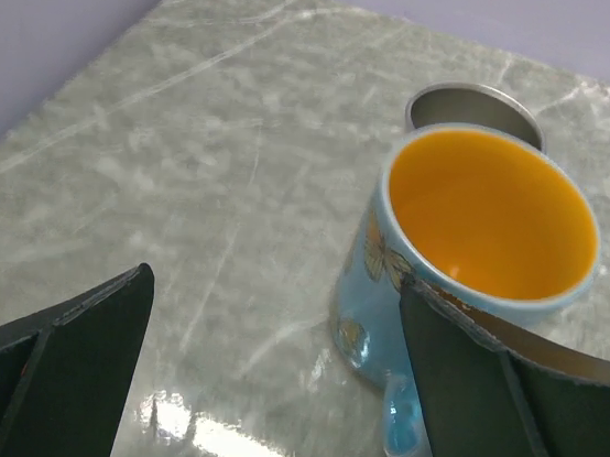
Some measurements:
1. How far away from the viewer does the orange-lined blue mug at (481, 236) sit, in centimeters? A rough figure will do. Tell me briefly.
It's roughly 22 cm from the lens.
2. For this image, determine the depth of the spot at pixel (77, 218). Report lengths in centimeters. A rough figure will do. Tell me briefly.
Maybe 27 cm.
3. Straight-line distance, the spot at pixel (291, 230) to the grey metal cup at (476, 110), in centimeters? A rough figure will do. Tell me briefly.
Approximately 14 cm.
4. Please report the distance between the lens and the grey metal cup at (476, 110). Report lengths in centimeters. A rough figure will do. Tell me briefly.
It's about 27 cm away.
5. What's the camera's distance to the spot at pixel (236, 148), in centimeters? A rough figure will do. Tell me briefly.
Roughly 32 cm from the viewpoint.
